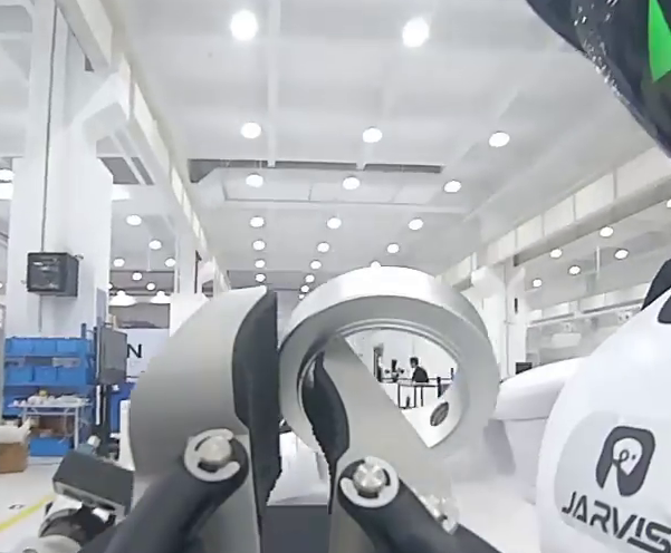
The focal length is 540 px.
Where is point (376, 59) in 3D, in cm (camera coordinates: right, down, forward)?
(49.1, -262.6, 687.1)

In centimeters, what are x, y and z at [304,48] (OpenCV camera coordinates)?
(-38.4, -272.2, 670.7)

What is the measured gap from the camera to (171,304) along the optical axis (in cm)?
879.7

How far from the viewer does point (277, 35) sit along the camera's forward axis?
6.51m

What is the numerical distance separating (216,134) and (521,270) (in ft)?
18.20

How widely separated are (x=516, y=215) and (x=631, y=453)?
32.325ft

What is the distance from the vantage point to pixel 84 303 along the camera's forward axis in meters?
6.17

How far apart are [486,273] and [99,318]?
255.06 inches

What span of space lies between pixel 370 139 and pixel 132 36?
3623mm

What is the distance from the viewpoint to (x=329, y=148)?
8.68 metres

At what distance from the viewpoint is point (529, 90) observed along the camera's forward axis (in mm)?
7292

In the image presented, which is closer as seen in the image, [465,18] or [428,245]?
[465,18]

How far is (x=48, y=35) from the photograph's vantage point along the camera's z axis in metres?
5.92

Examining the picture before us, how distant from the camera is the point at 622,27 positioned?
1.025 ft

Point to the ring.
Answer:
(396, 320)

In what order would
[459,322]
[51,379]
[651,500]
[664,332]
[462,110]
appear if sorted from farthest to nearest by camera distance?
1. [462,110]
2. [51,379]
3. [664,332]
4. [651,500]
5. [459,322]

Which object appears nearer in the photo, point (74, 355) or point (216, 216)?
point (74, 355)

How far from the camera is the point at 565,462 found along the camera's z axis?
27.8cm
